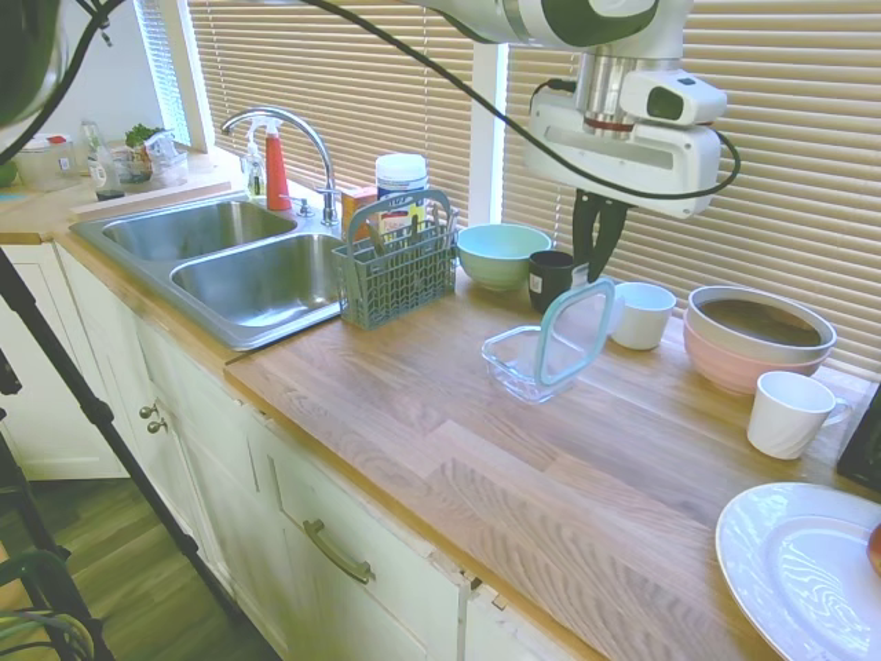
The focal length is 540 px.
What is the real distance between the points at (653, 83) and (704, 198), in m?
0.11
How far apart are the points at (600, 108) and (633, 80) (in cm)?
3.4
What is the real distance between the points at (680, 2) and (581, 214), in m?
0.20
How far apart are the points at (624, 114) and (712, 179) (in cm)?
9.4
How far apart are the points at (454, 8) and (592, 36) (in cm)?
13.1
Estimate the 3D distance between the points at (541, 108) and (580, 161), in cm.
7.0
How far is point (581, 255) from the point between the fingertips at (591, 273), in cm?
2.5
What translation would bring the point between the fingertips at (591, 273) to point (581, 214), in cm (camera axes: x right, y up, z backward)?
-1.8, 5.8, 3.0
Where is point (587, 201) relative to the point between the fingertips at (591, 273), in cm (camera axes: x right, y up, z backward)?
-1.5, 6.9, 4.0
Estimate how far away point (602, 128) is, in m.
0.49
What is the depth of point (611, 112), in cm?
46.3
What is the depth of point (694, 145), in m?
0.44
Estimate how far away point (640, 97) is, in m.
0.45
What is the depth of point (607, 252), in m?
0.56
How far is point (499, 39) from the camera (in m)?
0.47
